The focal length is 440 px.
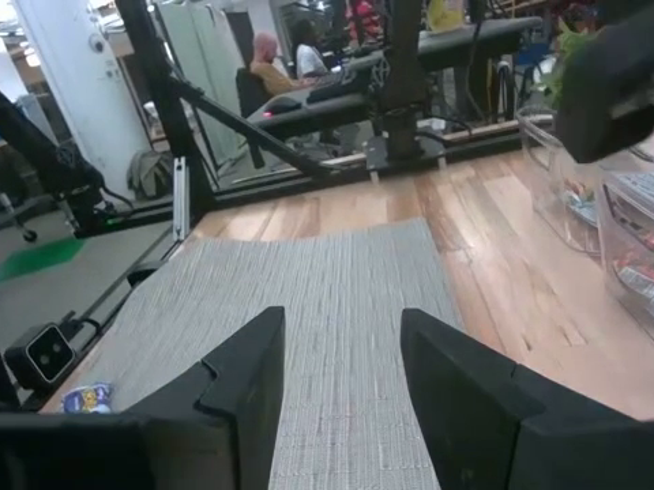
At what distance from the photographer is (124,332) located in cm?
45.6

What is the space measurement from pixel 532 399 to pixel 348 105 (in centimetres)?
114.3

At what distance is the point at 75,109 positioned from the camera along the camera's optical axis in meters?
3.427

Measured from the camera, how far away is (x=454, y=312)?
1.221ft

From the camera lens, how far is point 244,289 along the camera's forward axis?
1.601 ft

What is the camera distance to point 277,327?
0.092m

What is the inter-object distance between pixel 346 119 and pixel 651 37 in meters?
1.029

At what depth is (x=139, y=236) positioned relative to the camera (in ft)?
2.771

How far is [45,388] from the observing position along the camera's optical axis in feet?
1.288

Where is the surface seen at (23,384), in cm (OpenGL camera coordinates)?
(-27.9, -12.8, -38.7)

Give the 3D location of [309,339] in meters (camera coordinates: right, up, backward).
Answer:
(-0.015, -0.081, -0.381)

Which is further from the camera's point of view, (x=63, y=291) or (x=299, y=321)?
(x=63, y=291)

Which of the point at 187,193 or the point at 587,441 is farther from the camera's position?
the point at 187,193

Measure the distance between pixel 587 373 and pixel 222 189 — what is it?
0.676 m

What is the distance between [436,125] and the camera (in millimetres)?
795

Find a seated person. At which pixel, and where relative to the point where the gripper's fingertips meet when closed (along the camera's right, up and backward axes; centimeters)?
[269, 56], offset (-44.3, 143.2, -318.2)

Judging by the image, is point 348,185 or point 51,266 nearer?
point 348,185

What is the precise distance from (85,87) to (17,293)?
1.746 meters
